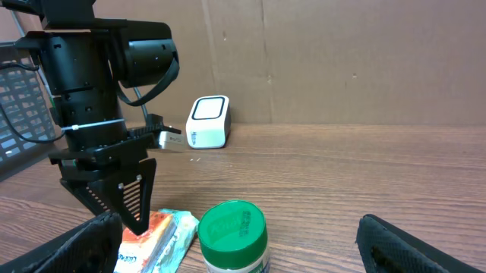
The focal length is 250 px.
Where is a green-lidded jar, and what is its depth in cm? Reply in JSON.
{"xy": [231, 230], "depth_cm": 22.9}
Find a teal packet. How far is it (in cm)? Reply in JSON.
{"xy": [178, 246], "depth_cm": 29.6}
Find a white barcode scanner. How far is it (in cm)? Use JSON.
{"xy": [208, 124], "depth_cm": 54.4}
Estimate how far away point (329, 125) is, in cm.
59.8
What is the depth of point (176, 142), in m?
0.310
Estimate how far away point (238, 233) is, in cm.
22.3
